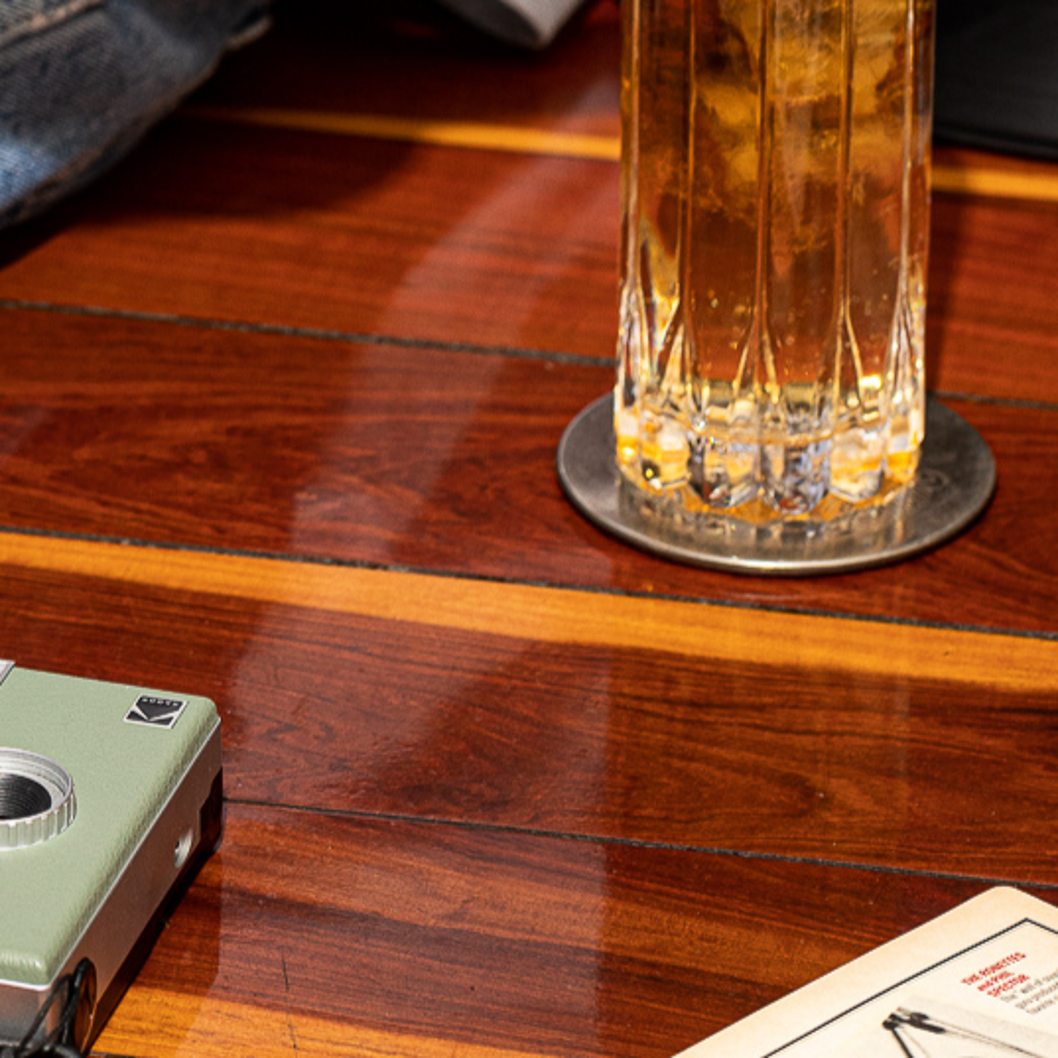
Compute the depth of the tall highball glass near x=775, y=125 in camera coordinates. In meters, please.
0.816 m
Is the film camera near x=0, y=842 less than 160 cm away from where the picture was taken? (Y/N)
Y
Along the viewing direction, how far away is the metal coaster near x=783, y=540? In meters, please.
0.866 m
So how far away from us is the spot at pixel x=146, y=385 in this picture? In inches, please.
37.3 in
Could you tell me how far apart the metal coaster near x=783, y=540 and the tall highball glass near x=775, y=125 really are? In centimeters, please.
10.3 cm
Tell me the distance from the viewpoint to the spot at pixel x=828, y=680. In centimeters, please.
83.4 cm
